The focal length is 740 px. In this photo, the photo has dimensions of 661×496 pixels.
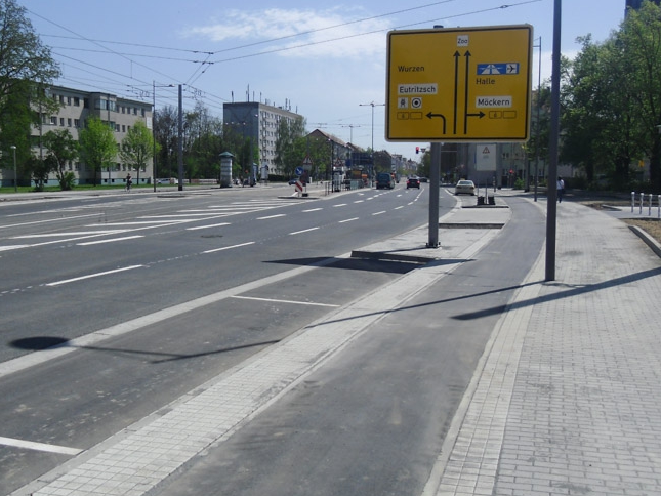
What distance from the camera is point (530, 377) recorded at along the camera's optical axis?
23.9 ft

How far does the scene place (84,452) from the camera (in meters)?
5.08

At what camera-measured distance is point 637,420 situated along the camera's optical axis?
19.6 feet

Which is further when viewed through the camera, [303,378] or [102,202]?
[102,202]

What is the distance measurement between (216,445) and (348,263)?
1122 centimetres

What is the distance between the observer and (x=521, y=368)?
7629 millimetres

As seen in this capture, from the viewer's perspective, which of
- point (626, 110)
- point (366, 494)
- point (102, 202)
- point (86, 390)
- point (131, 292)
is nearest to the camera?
point (366, 494)

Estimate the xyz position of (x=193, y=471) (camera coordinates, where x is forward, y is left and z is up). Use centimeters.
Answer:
(477, 89, -145)

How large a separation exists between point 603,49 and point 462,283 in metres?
58.8

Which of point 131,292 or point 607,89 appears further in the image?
point 607,89

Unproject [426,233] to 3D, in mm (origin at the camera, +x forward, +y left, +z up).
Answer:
(24935, -3225, 501)

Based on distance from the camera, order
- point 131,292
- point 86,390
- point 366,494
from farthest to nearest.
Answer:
1. point 131,292
2. point 86,390
3. point 366,494

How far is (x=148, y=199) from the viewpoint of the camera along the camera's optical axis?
45715mm

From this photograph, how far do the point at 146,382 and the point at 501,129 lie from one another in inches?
470

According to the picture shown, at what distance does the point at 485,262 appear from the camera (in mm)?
17055

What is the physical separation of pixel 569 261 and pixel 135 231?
12.7 meters

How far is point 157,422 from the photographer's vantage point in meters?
5.68

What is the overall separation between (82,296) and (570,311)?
7.34 metres

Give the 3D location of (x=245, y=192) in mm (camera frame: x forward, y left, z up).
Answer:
(62420, 7223, 4738)

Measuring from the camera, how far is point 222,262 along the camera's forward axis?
15.7m

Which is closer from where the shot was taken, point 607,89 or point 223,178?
point 607,89

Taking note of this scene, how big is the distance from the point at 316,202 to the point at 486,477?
137 ft

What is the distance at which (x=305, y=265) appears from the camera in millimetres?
15775
